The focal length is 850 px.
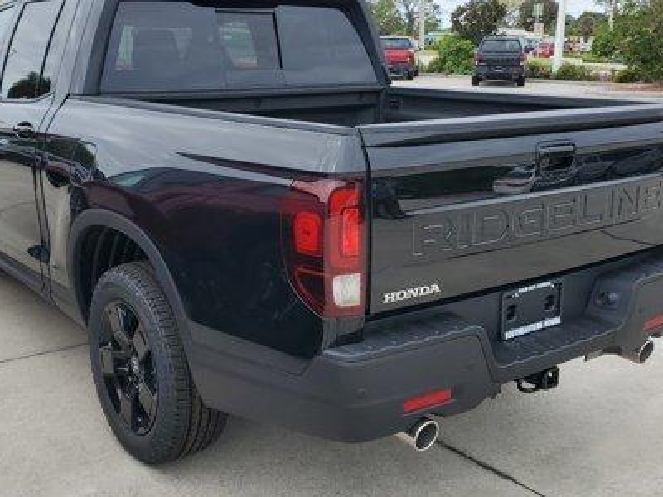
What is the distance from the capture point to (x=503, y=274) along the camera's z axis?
107 inches

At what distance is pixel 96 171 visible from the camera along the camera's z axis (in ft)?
10.3

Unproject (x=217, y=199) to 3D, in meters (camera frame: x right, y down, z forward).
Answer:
(-0.35, -0.15, 2.57)

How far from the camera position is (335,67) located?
4.32 metres

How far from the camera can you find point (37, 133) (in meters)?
3.60

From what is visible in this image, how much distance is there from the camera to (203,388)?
2749mm

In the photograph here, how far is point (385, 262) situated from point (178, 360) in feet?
2.87

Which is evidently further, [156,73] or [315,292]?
[156,73]

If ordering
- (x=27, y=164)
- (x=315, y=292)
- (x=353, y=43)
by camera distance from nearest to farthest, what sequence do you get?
(x=315, y=292)
(x=27, y=164)
(x=353, y=43)

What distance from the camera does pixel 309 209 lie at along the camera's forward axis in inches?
90.4

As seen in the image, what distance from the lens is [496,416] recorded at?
12.3 ft

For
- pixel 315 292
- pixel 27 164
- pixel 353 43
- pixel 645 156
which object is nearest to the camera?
pixel 315 292

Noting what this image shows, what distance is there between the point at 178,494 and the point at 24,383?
50.7 inches

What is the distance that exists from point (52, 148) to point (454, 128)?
1.81m

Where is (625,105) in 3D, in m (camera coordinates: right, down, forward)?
(1.13, -0.55, 3.30)

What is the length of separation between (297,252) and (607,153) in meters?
1.26

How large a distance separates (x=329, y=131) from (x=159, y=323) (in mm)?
982

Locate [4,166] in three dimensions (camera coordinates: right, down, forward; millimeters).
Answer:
(-1562, -392, 3976)

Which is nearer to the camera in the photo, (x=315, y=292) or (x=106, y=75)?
(x=315, y=292)

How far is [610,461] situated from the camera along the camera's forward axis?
133 inches

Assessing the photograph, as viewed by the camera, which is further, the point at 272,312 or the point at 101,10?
the point at 101,10

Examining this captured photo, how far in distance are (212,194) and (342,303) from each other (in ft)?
1.85

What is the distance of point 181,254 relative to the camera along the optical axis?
2724 mm
